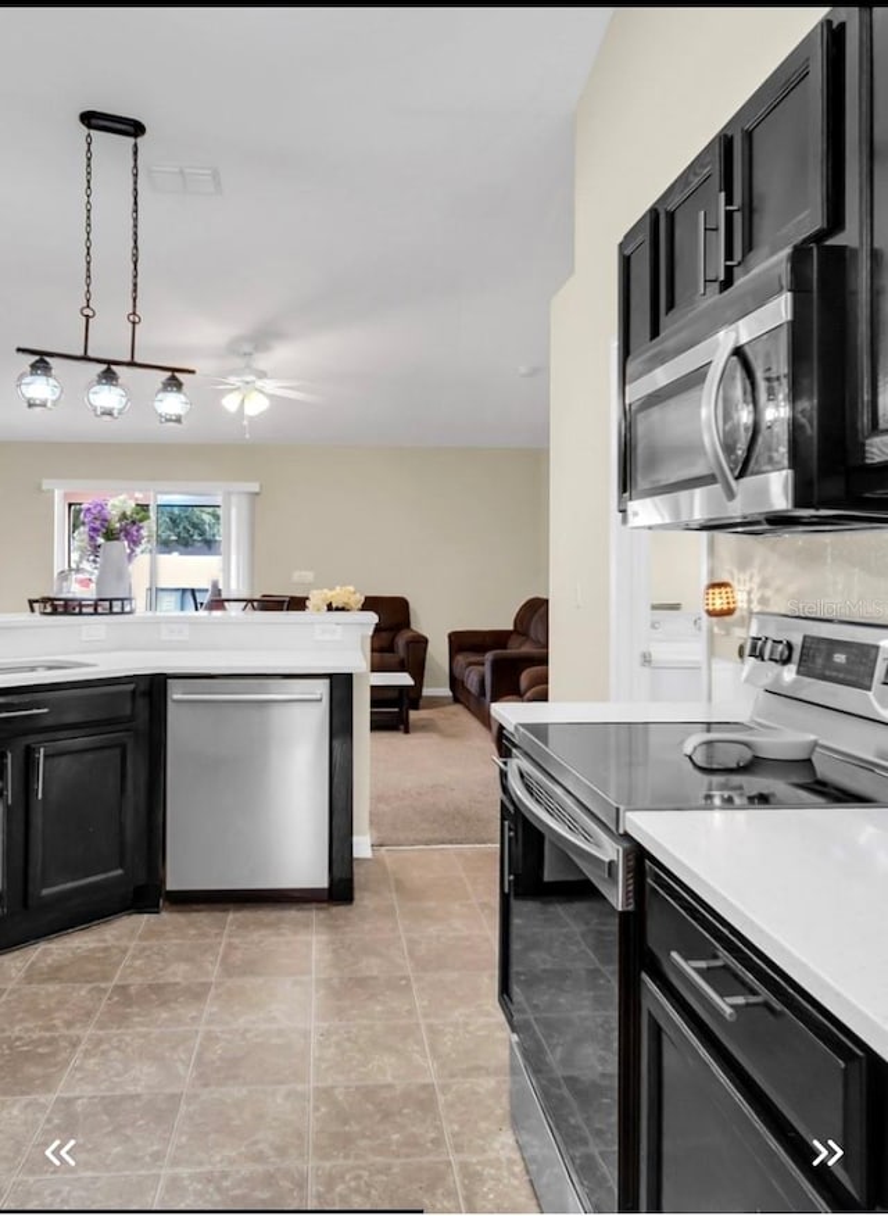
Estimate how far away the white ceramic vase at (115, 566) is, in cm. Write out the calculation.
Endpoints: (113, 540), (113, 599)
Actual size ≈ 25.0 cm
Apparent size = 599 - 540 = 59 px
Focal length ≈ 940 px
Distance = focal length · actual size / apparent size = 940 · 25.0 / 59 = 398.3 cm
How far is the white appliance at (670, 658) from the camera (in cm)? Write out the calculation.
Endpoints: (675, 603), (675, 702)
Actual size ≈ 28.6 cm
Apparent size = 702 - 603 = 99 px
Distance = focal length · actual size / apparent size = 940 · 28.6 / 99 = 271.6 cm
